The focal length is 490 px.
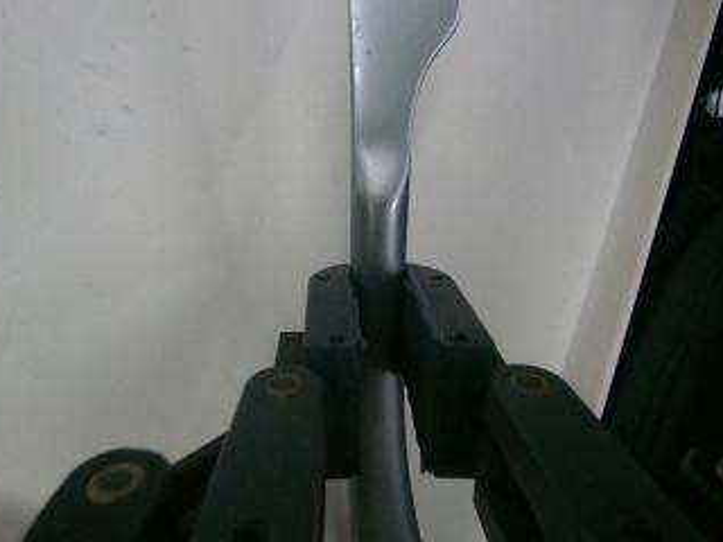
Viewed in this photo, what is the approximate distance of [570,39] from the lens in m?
0.185

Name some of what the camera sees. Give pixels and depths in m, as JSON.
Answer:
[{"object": "pale tray", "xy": [105, 226], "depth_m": 0.123}]

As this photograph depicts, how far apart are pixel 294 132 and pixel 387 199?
5.9 centimetres

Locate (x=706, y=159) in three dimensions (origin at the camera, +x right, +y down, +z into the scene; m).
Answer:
(0.177, -0.058, 0.260)

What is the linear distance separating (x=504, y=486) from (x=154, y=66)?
0.432ft

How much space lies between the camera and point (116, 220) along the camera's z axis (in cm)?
12.4

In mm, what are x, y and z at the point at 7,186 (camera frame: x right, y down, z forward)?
(-87, -21, 116)

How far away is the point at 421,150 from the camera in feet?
0.519

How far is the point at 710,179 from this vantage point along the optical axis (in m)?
0.260

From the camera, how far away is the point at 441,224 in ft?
0.519

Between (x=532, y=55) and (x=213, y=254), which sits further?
(x=532, y=55)

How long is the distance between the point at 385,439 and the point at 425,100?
0.366ft

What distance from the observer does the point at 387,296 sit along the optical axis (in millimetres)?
93

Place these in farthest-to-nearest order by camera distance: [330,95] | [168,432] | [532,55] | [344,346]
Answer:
[532,55], [330,95], [168,432], [344,346]

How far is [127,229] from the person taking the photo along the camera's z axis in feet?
0.410

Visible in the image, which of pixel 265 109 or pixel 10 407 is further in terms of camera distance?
pixel 265 109

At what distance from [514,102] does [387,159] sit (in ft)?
0.321

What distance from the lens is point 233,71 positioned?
0.139 meters
